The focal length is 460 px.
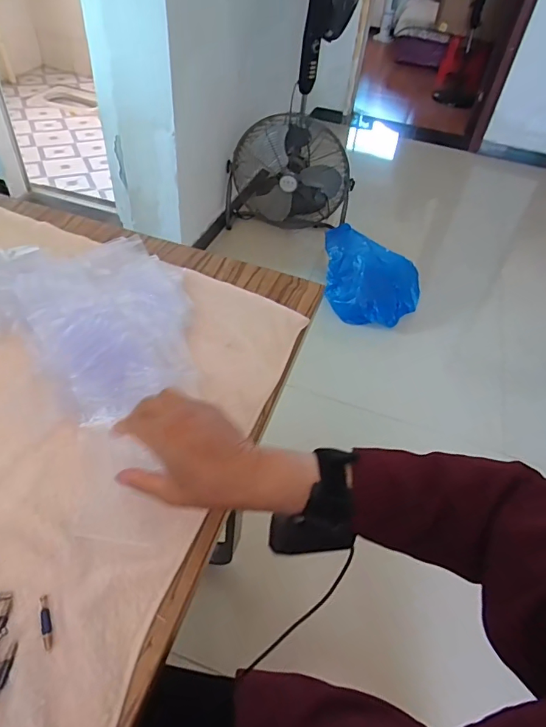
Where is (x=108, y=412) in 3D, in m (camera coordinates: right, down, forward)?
(-0.171, 0.050, 0.485)

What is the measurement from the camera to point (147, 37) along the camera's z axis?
1.260 meters

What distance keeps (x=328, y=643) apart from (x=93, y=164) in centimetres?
245.9

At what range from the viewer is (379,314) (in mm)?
1693

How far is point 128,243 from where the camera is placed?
65.1 centimetres

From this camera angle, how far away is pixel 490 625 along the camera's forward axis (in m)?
0.335

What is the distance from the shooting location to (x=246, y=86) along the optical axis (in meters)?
1.739

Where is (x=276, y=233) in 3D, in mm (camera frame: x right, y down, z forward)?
(16, -638, 2213)

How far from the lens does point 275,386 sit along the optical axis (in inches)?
21.52

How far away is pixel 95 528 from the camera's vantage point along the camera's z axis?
1.375 ft

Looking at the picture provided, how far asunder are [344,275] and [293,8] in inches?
39.85

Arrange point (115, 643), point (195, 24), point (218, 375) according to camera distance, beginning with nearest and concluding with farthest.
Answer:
1. point (115, 643)
2. point (218, 375)
3. point (195, 24)

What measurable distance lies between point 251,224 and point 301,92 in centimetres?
59.7

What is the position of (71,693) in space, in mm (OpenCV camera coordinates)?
(-147, 240, 350)

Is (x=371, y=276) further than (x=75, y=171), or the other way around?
(x=75, y=171)

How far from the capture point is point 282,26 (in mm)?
1672

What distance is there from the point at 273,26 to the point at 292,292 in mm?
1520

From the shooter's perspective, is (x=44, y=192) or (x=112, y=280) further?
(x=44, y=192)

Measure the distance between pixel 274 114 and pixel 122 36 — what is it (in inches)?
29.05

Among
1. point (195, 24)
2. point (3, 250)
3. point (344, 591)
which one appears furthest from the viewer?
point (195, 24)

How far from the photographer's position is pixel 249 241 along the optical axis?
2.223 metres

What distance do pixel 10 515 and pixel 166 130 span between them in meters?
1.351

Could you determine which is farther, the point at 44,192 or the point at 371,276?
the point at 44,192
